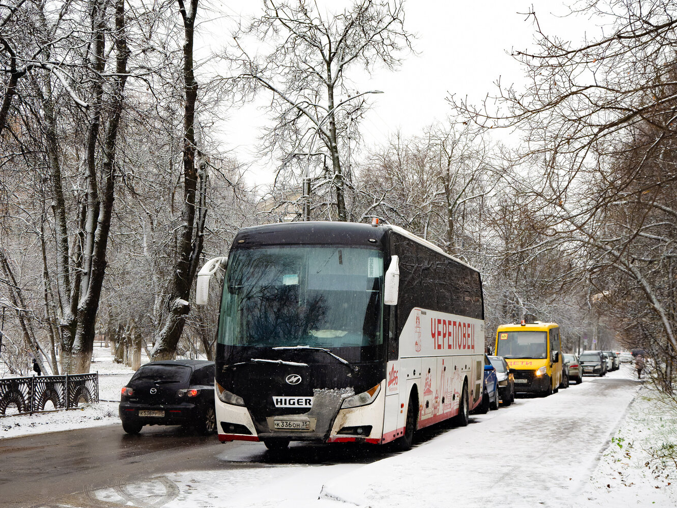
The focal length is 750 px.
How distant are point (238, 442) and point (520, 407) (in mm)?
10752

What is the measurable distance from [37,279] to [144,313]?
493 centimetres

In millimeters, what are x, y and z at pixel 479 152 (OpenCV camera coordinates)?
(7165, -5125, 37933)

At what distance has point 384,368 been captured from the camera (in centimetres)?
1090

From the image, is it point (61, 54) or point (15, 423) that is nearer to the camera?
point (61, 54)

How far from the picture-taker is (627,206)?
45.9 feet

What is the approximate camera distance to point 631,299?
25666mm

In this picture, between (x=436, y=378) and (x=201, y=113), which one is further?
(x=201, y=113)

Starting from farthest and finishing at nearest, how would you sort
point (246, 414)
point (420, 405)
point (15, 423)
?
point (15, 423) > point (420, 405) > point (246, 414)

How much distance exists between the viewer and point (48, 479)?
9.60 metres

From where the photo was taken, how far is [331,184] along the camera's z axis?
87.5 feet

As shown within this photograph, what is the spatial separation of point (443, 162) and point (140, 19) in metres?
26.7

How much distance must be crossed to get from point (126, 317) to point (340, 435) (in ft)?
92.5

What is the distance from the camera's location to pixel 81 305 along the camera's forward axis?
69.1ft

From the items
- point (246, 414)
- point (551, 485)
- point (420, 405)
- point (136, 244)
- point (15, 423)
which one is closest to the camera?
point (551, 485)

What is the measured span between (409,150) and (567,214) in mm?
29480

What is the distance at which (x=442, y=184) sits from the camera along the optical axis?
41.4 metres

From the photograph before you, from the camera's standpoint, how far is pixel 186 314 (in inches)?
901

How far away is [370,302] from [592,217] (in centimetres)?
362

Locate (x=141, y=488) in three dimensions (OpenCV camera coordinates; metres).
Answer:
(-2.31, 2.75, 8.81)

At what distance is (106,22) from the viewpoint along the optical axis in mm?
16377

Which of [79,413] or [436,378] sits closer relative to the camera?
[436,378]

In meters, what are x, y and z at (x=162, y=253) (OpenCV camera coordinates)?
(-6.83, -0.01, 29.29)
